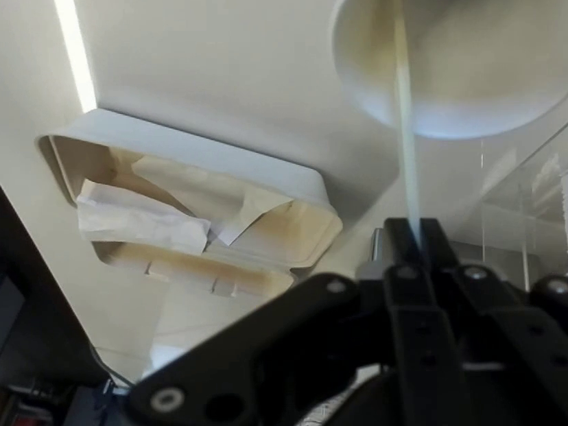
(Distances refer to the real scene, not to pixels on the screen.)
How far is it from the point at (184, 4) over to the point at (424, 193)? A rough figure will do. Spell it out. Twenty-four centimetres.
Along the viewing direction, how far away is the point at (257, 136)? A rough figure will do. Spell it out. Forty-one centimetres.
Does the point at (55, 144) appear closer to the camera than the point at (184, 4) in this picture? No.
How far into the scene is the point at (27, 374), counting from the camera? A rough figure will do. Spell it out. Five hundred forty centimetres.
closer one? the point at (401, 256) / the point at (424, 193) The point at (401, 256).
